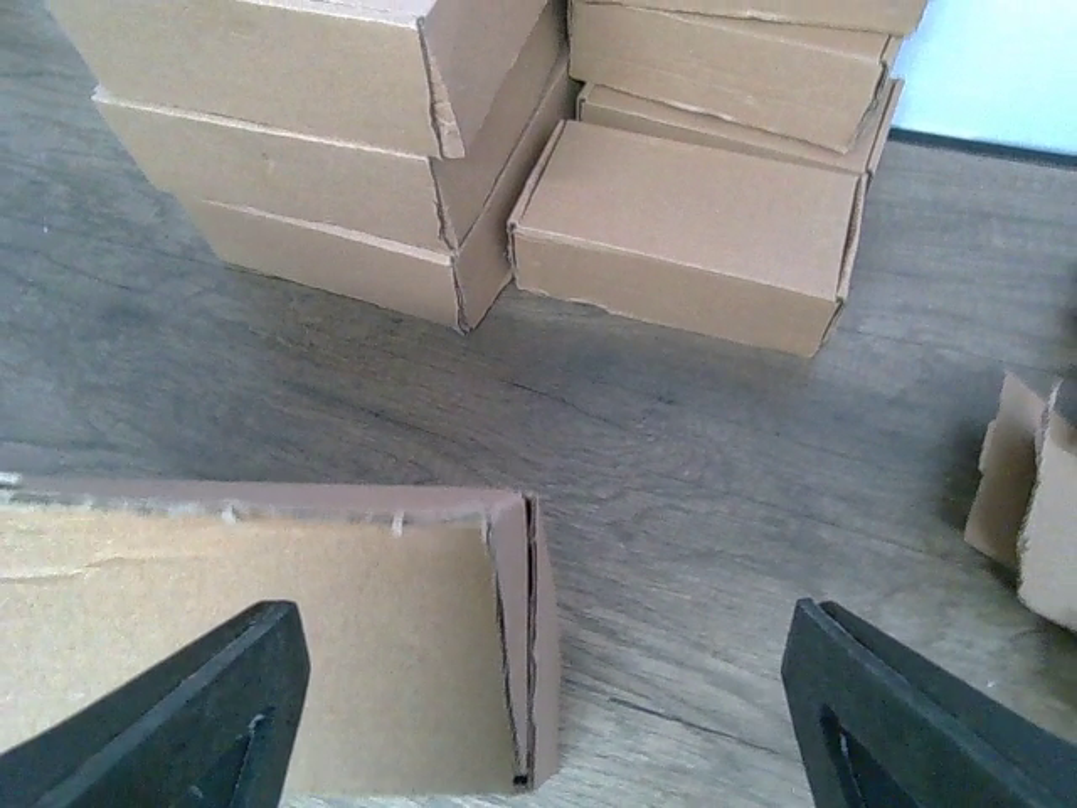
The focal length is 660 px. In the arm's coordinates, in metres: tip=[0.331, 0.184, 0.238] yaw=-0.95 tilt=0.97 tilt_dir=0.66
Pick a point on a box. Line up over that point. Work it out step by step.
Box: pixel (700, 239)
Where the gripper would land: (571, 740)
Gap right in the picture ≈ 0.074 m
Gap up in the picture ≈ 0.237 m
Picture right, in the arm's axes = (cos(yaw), sin(yaw)) = (cos(-0.95), sin(-0.95)) = (0.582, -0.813)
Picture up, in the arm's axes = (-sin(yaw), cos(yaw)) = (0.813, 0.582)
Move = gap right * picture right + gap up * picture up = 0.074 * (0.582, -0.813) + 0.237 * (0.813, 0.582) = (0.236, 0.078) m
Target = tip + move = (0.331, 0.184) + (0.236, 0.078) = (0.567, 0.262) m
Distance to move = sqrt(0.236^2 + 0.078^2) = 0.249 m
Lined up before the move (within 0.02 m)? 0.249 >= 0.02, so no
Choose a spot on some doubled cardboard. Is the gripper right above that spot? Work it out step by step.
Doubled cardboard: pixel (416, 201)
Where the gripper would land: (571, 740)
Gap right in the picture ≈ -0.069 m
Gap up in the picture ≈ 0.224 m
Picture right, in the arm's axes = (cos(yaw), sin(yaw)) = (cos(-0.95), sin(-0.95)) = (0.582, -0.813)
Picture up, in the arm's axes = (-sin(yaw), cos(yaw)) = (0.813, 0.582)
Move = gap right * picture right + gap up * picture up = -0.069 * (0.582, -0.813) + 0.224 * (0.813, 0.582) = (0.142, 0.186) m
Target = tip + move = (0.331, 0.184) + (0.142, 0.186) = (0.473, 0.370) m
Distance to move = sqrt(0.142^2 + 0.186^2) = 0.234 m
Lined up (within 0.02 m)? 0.234 >= 0.02, so no
